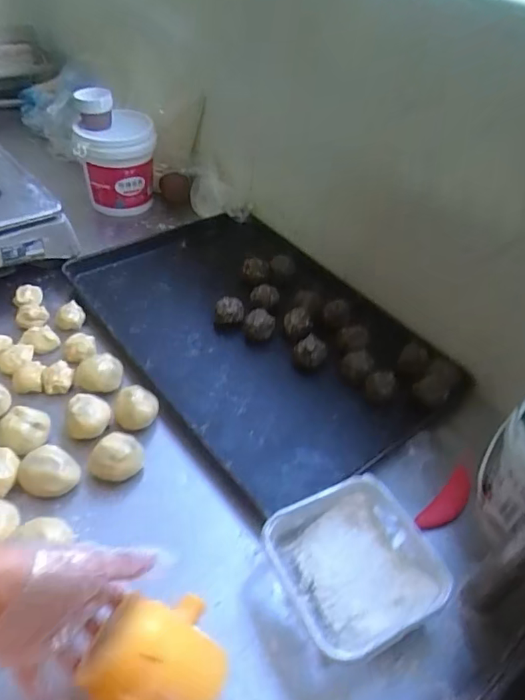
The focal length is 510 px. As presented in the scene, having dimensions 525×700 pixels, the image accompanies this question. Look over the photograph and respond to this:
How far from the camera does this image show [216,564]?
573 mm

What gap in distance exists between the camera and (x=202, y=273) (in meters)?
0.908

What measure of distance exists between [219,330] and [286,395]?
163mm

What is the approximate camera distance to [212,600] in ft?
1.780

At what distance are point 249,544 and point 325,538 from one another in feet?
0.290

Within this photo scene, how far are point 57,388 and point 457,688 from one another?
58.3cm

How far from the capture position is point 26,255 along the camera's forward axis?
838mm

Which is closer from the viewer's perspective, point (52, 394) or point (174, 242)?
point (52, 394)

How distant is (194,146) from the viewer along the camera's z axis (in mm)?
1017

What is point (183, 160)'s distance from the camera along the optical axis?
104.6cm

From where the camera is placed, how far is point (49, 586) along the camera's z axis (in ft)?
1.160

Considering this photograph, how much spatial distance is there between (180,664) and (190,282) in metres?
0.625

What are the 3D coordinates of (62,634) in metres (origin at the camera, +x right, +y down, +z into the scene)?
(-0.146, 0.207, 0.370)

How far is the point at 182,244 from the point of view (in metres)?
0.963

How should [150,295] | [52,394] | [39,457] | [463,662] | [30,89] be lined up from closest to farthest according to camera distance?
1. [463,662]
2. [39,457]
3. [52,394]
4. [150,295]
5. [30,89]

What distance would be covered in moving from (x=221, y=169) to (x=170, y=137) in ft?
0.385

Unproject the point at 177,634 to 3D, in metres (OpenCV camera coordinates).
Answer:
(-0.069, 0.231, 0.412)

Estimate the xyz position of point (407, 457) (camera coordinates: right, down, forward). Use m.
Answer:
(0.194, 0.144, 0.677)

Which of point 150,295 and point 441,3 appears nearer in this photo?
point 441,3

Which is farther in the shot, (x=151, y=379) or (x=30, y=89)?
(x=30, y=89)

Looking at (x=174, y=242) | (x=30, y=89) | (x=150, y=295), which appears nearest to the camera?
(x=150, y=295)

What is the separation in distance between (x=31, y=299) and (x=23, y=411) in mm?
255

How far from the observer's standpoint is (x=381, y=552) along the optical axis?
1.839 ft
